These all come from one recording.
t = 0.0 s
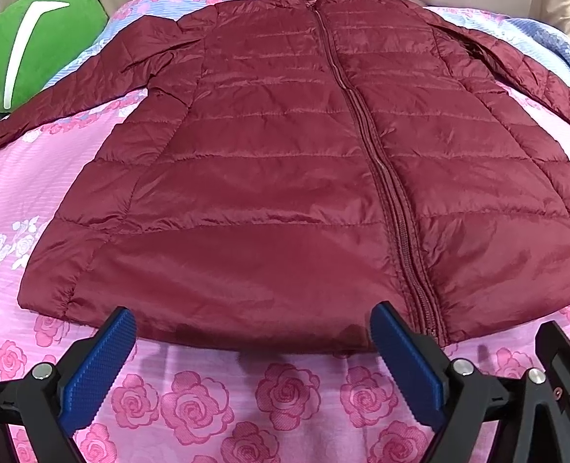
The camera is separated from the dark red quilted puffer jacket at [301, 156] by 24.0 cm.
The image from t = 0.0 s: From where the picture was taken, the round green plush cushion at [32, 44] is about 41.1 cm away.
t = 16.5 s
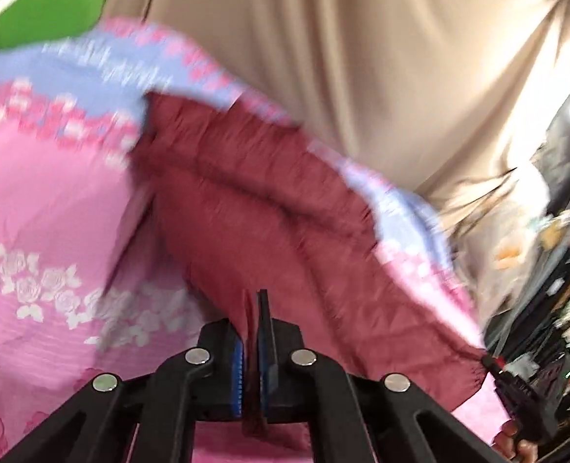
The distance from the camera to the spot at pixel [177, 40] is 52.6 cm.
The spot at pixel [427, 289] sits 79.7 cm from the camera.
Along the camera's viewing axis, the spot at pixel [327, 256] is 29.9 cm out.
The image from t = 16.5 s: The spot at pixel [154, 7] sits 46.9 cm from the camera.
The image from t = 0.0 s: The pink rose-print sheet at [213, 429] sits 13.2 cm from the camera.
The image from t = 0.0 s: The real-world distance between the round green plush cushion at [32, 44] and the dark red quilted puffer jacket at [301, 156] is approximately 73.7 cm.
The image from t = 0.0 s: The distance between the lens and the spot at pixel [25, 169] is 29.5 cm.
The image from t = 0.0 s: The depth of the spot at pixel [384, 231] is 18.5 cm.
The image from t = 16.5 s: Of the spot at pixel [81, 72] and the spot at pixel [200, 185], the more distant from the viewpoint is the spot at pixel [81, 72].
